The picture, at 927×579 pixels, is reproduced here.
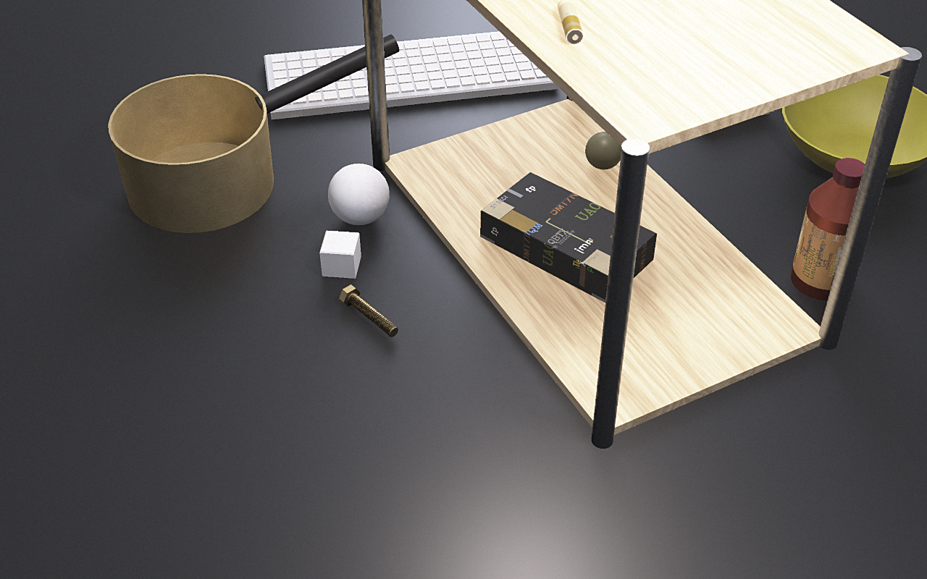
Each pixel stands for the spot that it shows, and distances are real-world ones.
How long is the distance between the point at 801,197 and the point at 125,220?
0.754 metres

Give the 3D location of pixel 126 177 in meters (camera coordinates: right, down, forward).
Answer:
(-0.363, -0.121, 1.316)

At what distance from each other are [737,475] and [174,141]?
75.9 centimetres

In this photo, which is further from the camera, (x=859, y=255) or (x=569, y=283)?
(x=569, y=283)

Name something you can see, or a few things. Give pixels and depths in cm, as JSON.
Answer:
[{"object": "bottle", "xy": [825, 229], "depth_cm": 119.3}, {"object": "bolt", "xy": [367, 310], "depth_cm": 122.2}]

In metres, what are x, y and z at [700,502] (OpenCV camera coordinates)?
(0.207, 0.186, 1.064)

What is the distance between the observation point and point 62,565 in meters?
1.019

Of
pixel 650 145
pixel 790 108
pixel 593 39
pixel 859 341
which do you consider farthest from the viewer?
pixel 790 108

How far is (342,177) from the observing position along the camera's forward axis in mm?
1301

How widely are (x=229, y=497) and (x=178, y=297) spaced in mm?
271

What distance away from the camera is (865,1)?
1.687 m

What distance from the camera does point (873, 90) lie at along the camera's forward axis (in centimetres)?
145.8

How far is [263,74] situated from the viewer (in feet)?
5.117

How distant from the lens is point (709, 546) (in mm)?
1030

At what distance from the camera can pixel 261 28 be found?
164.2 centimetres

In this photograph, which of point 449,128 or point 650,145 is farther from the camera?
point 449,128

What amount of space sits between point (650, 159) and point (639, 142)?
54.1cm

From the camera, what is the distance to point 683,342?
3.909 feet
